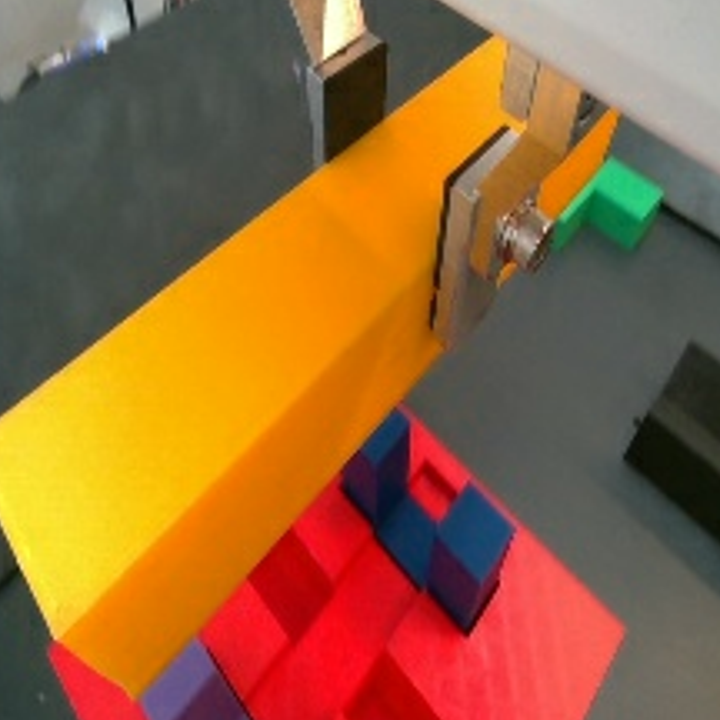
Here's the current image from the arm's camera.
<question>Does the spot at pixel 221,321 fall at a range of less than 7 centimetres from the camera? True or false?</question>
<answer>false</answer>
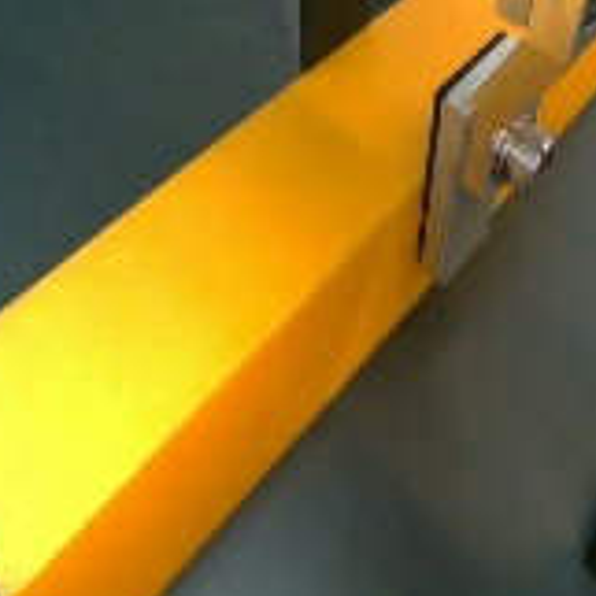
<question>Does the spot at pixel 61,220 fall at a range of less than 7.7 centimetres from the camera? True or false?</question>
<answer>false</answer>
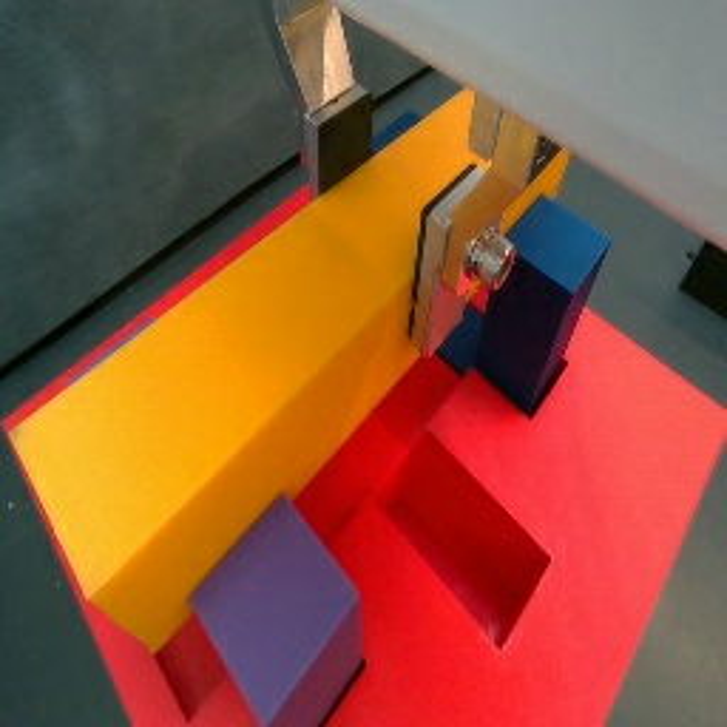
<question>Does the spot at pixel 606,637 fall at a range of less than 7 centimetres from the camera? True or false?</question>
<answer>false</answer>
